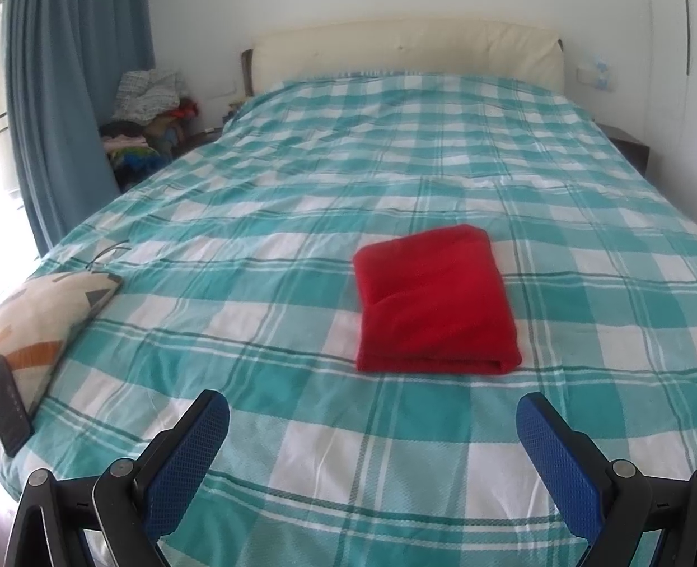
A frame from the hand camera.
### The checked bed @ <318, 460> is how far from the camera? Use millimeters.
283 millimeters

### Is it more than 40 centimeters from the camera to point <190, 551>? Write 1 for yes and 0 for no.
0

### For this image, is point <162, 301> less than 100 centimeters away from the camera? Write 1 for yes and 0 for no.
1

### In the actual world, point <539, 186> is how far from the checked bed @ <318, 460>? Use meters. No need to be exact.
0.73 meters

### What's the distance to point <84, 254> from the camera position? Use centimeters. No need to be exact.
68 centimeters

